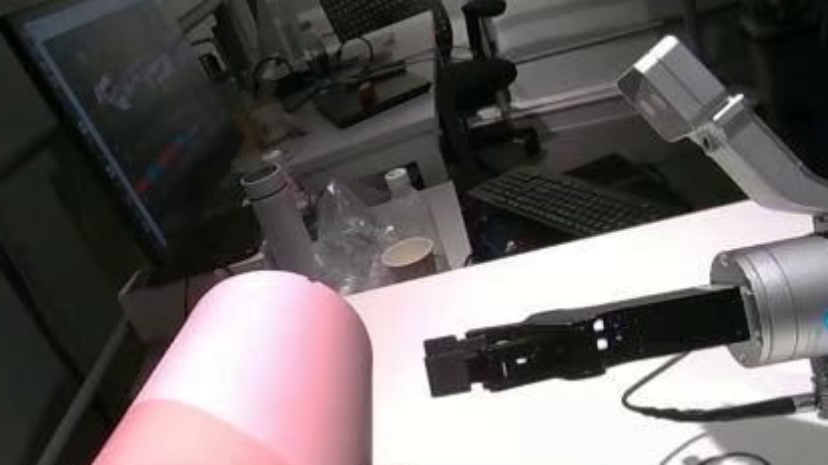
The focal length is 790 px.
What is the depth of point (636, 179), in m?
1.70
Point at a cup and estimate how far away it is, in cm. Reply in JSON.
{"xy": [409, 259], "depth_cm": 101.4}
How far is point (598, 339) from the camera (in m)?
0.35
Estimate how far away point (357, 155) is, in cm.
157.5
